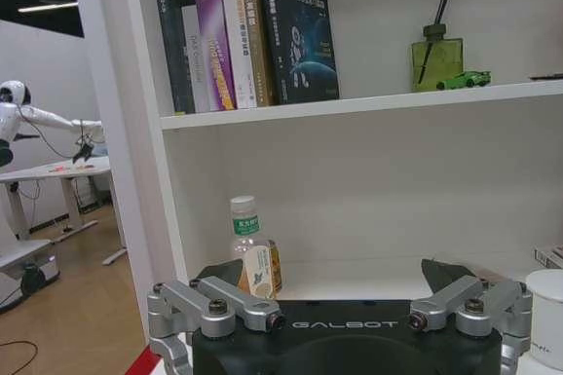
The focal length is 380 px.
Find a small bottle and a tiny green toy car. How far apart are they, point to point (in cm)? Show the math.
Small bottle: at (444, 63), depth ≈ 69.8 cm
Tiny green toy car: at (470, 78), depth ≈ 50.3 cm
Difference across the image ≈ 8.4 cm
Depth difference = 69.8 − 50.3 = 19.5 cm
Total distance = √(difference across the image² + depth difference²) = √(8.4² + 19.5²) = 21.2 cm
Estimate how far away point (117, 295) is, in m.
2.465
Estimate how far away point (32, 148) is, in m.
4.028
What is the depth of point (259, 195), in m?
0.830
